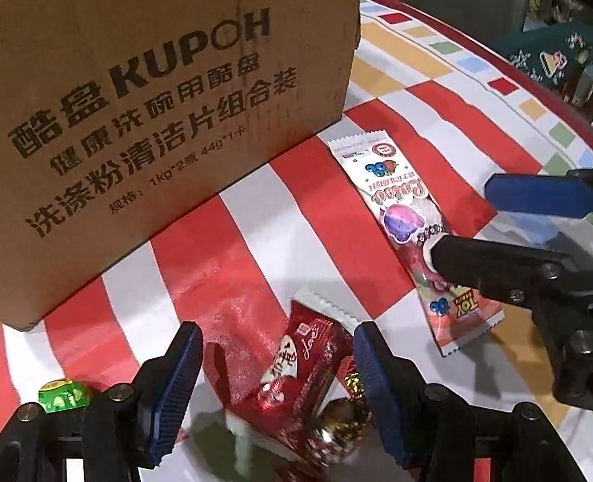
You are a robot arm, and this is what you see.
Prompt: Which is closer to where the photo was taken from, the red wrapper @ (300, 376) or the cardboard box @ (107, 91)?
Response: the cardboard box

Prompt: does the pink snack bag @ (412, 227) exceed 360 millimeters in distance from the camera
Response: no

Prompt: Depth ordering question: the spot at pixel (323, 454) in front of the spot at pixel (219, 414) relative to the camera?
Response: yes

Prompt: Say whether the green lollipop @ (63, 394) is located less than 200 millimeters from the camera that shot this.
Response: yes

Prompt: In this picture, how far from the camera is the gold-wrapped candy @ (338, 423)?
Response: 98 millimeters

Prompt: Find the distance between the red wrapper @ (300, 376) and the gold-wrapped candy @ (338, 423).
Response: 23 millimeters

